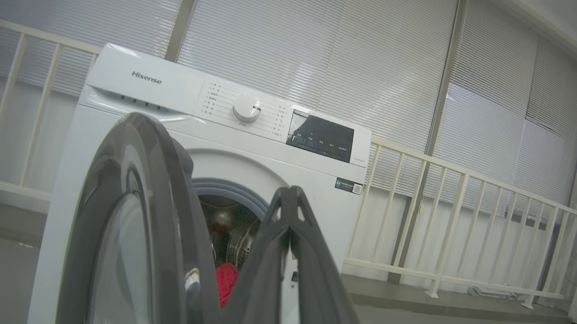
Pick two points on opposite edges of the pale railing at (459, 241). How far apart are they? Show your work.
Physical size ≈ 86.4 cm
Edge pixels: (446, 281), (483, 174)
Size in the image = sqrt((483 - 446)^2 + (281 - 174)^2) = 113 px
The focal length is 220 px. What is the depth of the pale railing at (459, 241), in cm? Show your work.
Distance = focal length * physical size / size in the image = 220 * 86.4 / 113 = 168.2 cm
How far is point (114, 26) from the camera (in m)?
1.230
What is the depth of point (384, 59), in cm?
159.5
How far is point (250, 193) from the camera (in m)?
0.474
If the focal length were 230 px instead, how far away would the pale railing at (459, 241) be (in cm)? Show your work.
Distance = focal length * physical size / size in the image = 230 * 86.4 / 113 = 175.9 cm
